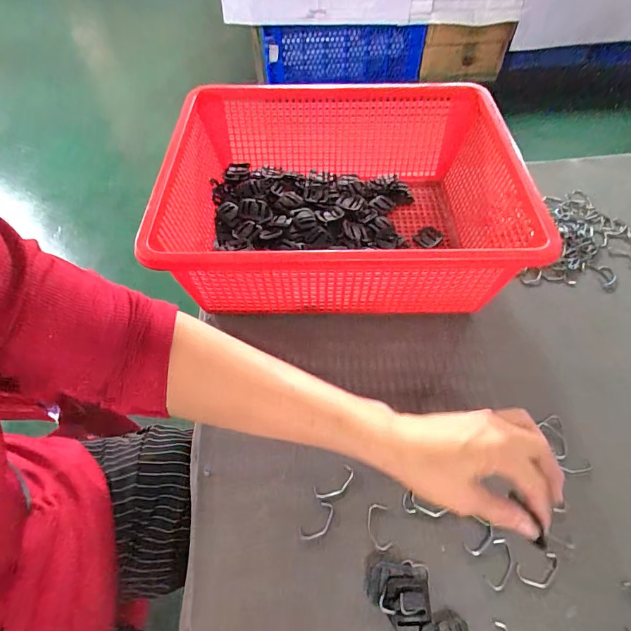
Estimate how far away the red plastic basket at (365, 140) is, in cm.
47.3
